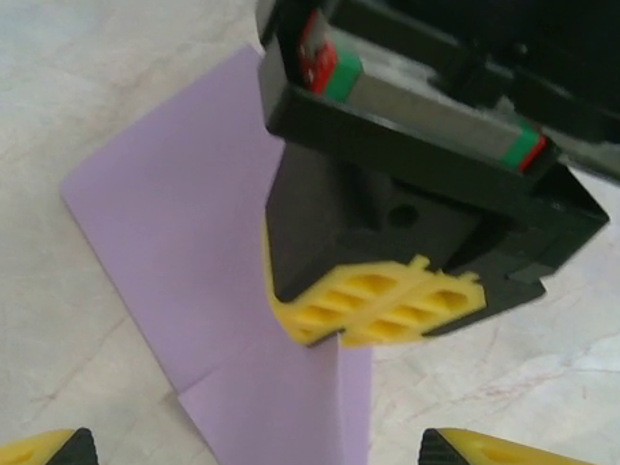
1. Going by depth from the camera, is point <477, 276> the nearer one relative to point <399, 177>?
No
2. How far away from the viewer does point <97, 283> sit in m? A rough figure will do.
Approximately 0.20 m
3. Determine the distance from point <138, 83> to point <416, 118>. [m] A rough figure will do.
Approximately 0.21 m
